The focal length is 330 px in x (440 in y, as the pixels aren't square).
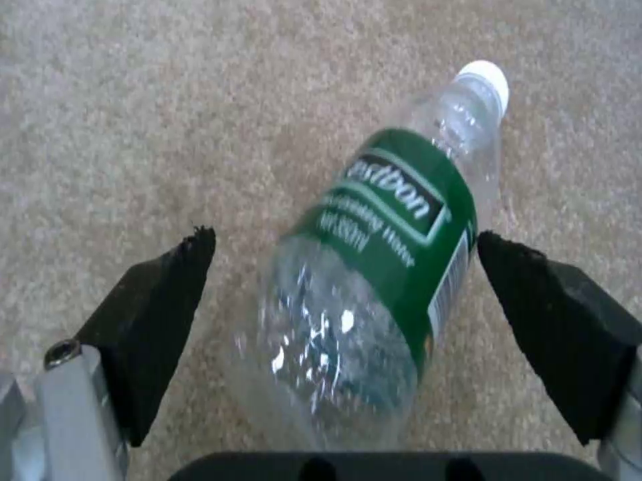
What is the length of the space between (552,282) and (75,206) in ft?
0.627

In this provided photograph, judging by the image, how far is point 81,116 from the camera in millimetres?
174

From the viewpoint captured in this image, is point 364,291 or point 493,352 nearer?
point 364,291

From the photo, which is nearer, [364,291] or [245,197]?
[364,291]

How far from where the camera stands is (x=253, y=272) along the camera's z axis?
15.2 cm

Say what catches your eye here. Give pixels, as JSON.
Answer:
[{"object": "clear plastic bottle", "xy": [374, 267]}]

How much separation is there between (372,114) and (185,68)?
0.118 metres

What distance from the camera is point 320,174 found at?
0.182m

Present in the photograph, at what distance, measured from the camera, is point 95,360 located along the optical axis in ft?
0.215

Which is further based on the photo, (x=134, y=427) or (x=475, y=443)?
(x=475, y=443)

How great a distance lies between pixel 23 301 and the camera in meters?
0.132

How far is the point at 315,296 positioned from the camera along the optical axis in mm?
96

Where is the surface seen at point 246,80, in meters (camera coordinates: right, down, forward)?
(-0.047, -0.076, 0.203)

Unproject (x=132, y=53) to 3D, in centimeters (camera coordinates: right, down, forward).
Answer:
(-11.5, -8.7, 19.8)

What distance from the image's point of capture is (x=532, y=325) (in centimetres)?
9.5

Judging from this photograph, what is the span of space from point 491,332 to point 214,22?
0.222 m

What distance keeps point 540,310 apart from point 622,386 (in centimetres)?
2.3

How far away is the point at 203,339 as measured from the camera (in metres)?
0.138
